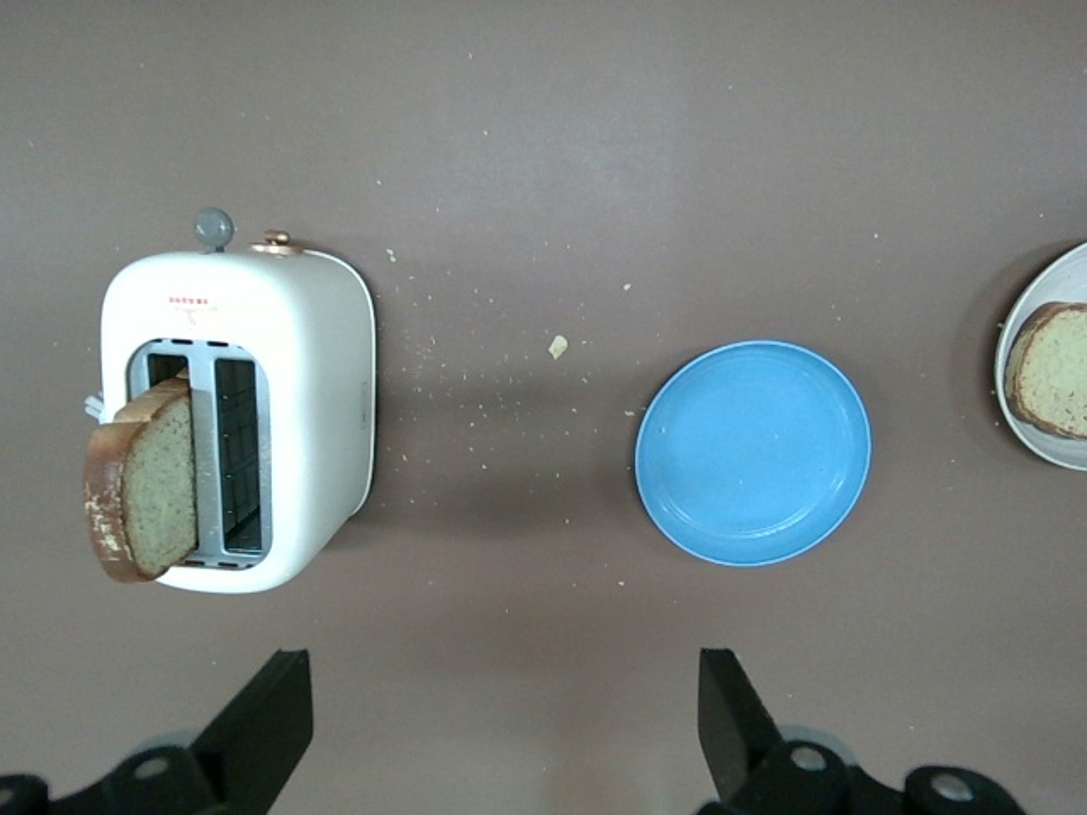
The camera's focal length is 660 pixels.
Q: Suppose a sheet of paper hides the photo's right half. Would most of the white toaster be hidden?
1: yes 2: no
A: 2
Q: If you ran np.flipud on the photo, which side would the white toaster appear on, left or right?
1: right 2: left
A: 2
